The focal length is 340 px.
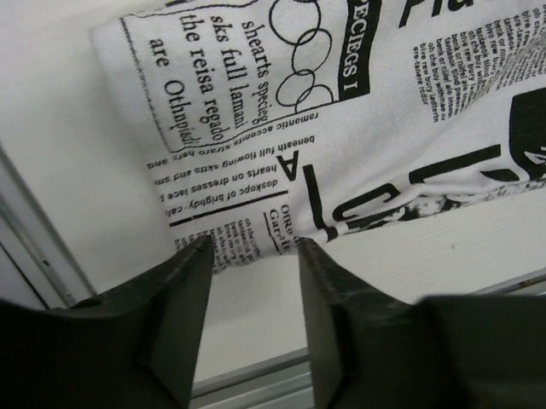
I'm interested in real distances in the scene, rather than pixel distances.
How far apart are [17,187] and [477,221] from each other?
25.7 cm

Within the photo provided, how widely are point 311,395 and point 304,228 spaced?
0.150m

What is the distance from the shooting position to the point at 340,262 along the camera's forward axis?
0.205m

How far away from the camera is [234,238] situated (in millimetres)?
174

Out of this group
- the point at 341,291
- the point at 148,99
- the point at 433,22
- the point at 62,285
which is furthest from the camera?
the point at 62,285

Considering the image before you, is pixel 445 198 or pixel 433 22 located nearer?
pixel 433 22

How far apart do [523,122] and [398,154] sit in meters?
0.071

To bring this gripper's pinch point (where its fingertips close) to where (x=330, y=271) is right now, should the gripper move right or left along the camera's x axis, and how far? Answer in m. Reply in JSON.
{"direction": "right", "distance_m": 0.025}

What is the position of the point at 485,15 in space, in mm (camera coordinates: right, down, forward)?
(100, -88, 151)

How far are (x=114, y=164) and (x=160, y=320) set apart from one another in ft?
0.342

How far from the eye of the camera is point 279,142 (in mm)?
161

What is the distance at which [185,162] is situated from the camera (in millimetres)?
154

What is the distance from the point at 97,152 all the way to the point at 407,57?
5.96 inches

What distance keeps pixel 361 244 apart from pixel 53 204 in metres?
0.168

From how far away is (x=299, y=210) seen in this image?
17.5 centimetres

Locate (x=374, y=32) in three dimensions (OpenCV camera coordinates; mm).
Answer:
(45, -74, 140)

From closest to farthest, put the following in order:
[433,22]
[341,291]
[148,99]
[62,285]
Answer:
[341,291] → [148,99] → [433,22] → [62,285]

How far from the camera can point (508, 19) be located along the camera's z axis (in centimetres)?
15.3

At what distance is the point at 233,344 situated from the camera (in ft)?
0.729

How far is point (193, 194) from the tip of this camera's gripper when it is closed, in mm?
42

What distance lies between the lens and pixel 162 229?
17.7 cm

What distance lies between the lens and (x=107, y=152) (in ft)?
0.515

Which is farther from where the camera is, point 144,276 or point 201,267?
point 201,267

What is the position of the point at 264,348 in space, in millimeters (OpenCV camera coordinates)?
(-1, 96, 228)

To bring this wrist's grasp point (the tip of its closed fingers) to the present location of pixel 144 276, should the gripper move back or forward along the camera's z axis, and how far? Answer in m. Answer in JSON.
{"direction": "back", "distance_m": 0.052}

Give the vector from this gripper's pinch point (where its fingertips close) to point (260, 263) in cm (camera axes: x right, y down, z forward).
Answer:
(0.2, 1.6, 4.7)

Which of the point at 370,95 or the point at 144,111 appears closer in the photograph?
the point at 144,111
